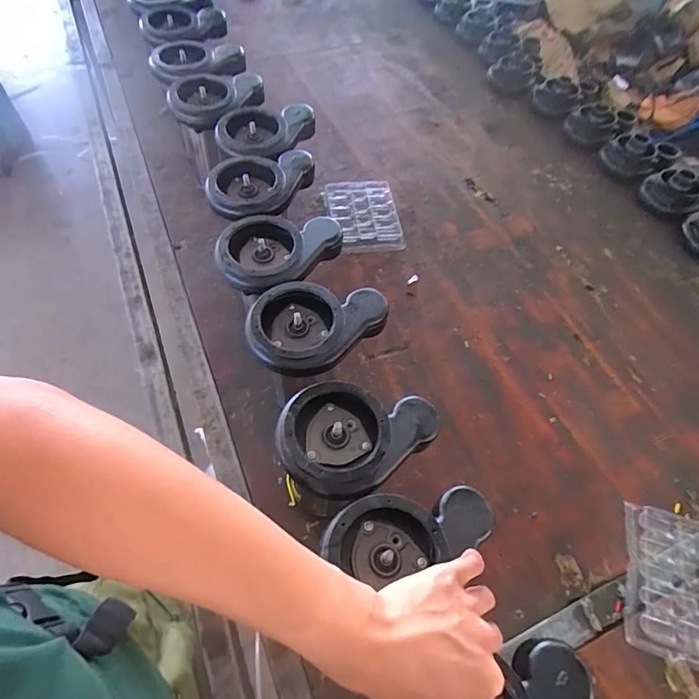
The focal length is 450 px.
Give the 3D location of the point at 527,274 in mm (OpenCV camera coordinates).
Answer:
(337, -141, 858)

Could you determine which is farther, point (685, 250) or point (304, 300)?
point (685, 250)

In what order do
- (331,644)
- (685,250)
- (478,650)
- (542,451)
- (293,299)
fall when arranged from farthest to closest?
(685,250), (542,451), (293,299), (478,650), (331,644)

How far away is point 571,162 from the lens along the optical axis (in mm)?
1075

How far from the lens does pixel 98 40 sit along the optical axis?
3.947 feet

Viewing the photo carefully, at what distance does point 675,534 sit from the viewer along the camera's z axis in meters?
0.599

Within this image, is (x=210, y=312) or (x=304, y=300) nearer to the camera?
(x=304, y=300)

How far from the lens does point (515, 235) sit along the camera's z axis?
91.4 centimetres

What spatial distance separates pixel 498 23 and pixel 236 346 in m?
1.353

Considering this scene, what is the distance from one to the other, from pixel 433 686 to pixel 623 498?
48.0 centimetres

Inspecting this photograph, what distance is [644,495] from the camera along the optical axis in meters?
0.641

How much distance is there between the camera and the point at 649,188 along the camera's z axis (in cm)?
100.9

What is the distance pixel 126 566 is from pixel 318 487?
223mm

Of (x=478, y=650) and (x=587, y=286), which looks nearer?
(x=478, y=650)

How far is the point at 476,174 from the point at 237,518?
38.08 inches

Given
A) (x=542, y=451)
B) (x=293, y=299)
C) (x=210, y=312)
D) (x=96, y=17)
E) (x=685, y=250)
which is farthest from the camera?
(x=96, y=17)

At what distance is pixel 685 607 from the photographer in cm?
55.3

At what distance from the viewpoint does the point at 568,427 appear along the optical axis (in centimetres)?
68.9

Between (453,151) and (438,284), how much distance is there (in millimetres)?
428

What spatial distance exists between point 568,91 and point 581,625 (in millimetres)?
1213

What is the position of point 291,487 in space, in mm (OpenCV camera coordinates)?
(-77, 181, 593)

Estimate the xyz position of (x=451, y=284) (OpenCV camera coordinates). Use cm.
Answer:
(18.6, -11.9, 82.7)

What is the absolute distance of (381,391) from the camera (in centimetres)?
71.0
